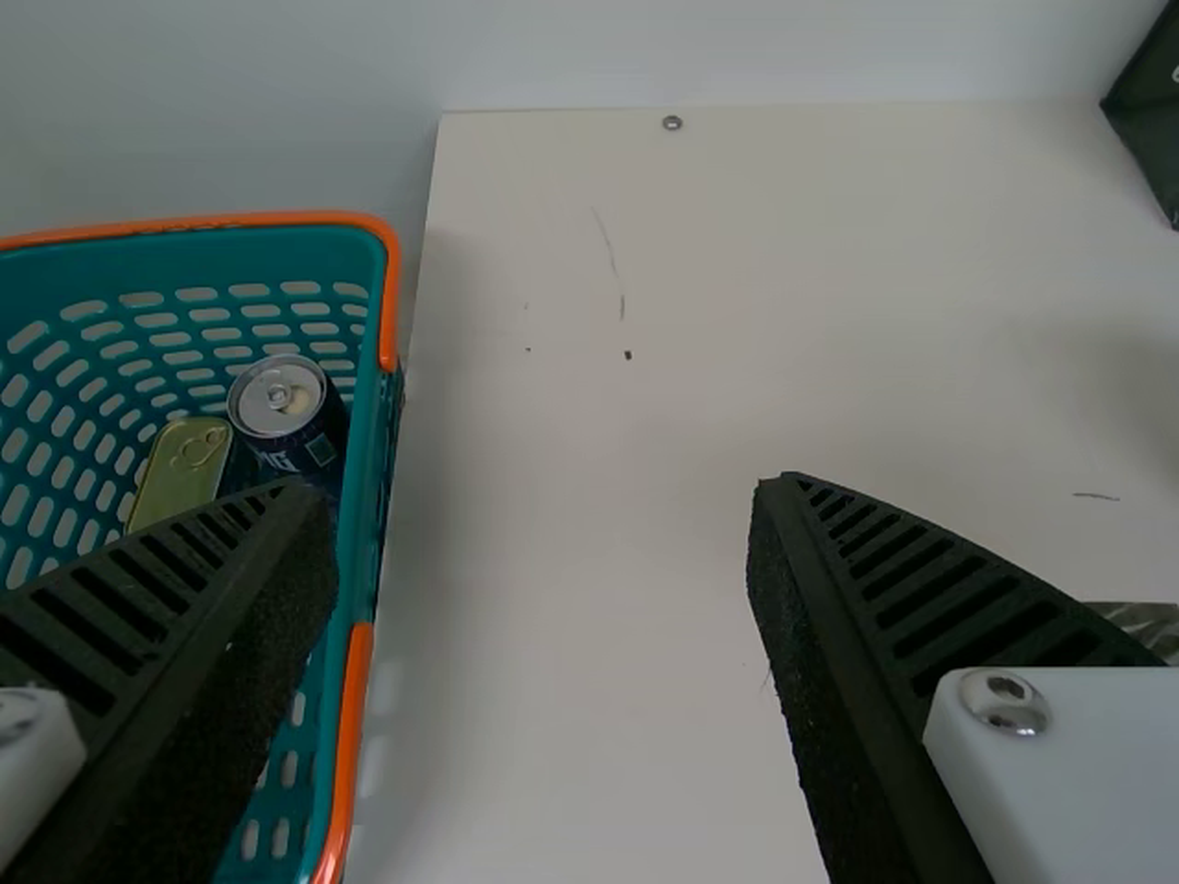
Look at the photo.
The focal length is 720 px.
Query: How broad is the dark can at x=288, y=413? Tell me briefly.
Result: The dark can at x=288, y=413 is approximately 53 mm in width.
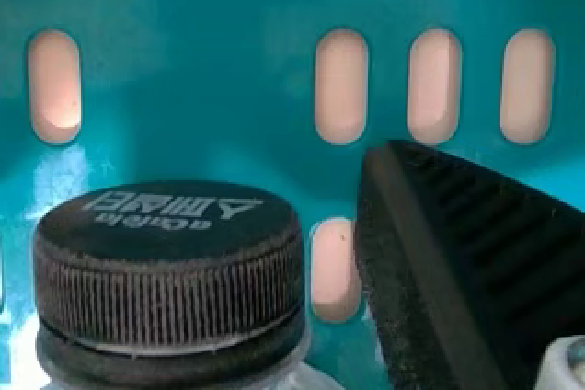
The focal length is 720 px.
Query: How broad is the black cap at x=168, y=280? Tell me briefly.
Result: The black cap at x=168, y=280 is approximately 37 mm in width.
